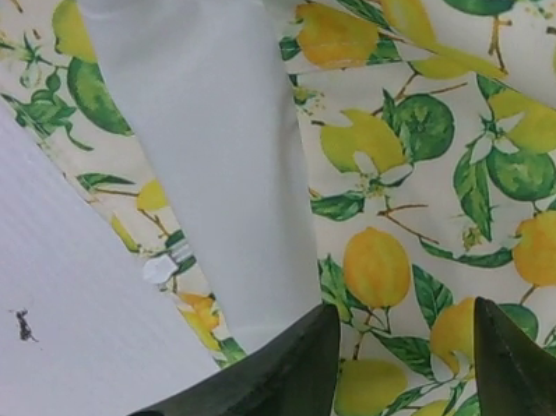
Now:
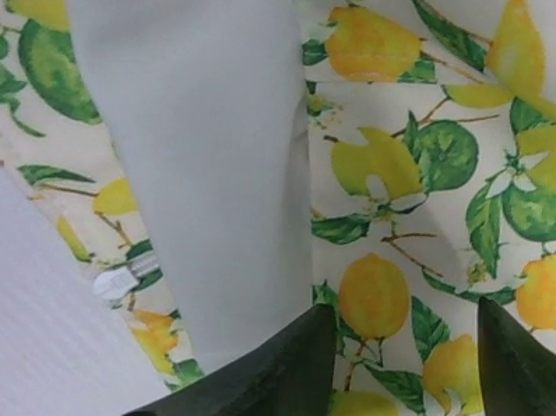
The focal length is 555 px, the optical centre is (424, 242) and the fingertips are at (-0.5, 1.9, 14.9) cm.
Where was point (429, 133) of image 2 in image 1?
[405, 107]
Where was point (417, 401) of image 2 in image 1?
[424, 364]
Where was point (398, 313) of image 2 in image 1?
[401, 282]
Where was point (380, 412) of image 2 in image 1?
[390, 377]
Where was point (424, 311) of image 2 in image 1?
[426, 278]
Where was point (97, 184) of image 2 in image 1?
[136, 185]
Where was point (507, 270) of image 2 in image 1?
[501, 231]
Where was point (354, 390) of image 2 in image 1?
[362, 358]
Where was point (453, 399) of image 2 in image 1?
[461, 361]
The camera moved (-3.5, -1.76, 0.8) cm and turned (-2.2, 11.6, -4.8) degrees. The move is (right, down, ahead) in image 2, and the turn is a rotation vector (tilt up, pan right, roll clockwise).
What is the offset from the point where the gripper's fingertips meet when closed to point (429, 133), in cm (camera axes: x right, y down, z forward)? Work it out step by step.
Same point in image 1: (405, 107)
Lens distortion: small
Corrected for the turn = (405, 107) rotated by (2.2, -11.6, 4.8) degrees = (302, 74)
Disparity in x = 302 - 429 = -127 px
Pixels from centre = 302 - 424 = -122 px
Depth = (focal length * move right - pixels from centre * move ahead) / disparity = (555 * (-3.5) - (-122) * 0.8) / (-127) = (-1942.5 - (-97.6)) / (-127) = -1844.9 / (-127) = 14.5 cm
Right of the camera = (x - centre x) * depth / focal length = (429 - 424) * 14.5 / 555 = 0.1 cm
Down from the camera = (y - centre y) * depth / focal length = (133 - 242) * 14.5 / 555 = -2.8 cm
Offset = (right, down, depth) - fingertips = (0.1, -2.8, 14.5) - (-0.5, 1.9, 14.9) = (0.6, -4.7, -0.4) cm
If I closed now, would that point be between the fingertips? no
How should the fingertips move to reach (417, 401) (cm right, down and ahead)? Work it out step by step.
Same point in image 1: (424, 364)
Lens distortion: small
Corrected for the turn = (424, 364) rotated by (2.2, -11.6, 4.8) degrees = (301, 339)
Disparity in x = 301 - 417 = -116 px
Pixels from centre = 301 - 424 = -123 px
Depth = (focal length * move right - pixels from centre * move ahead) / disparity = (555 * (-3.5) - (-123) * 0.8) / (-116) = (-1942.5 - (-98.4)) / (-116) = -1844.1 / (-116) = 15.9 cm
Right of the camera = (x - centre x) * depth / focal length = (417 - 424) * 15.9 / 555 = -0.2 cm
Down from the camera = (y - centre y) * depth / focal length = (401 - 242) * 15.9 / 555 = 4.6 cm
Offset = (right, down, depth) - fingertips = (-0.2, 4.6, 15.9) - (-0.5, 1.9, 14.9) = (0.3, 2.7, 1.0) cm
If I closed now, would that point be between the fingertips? no
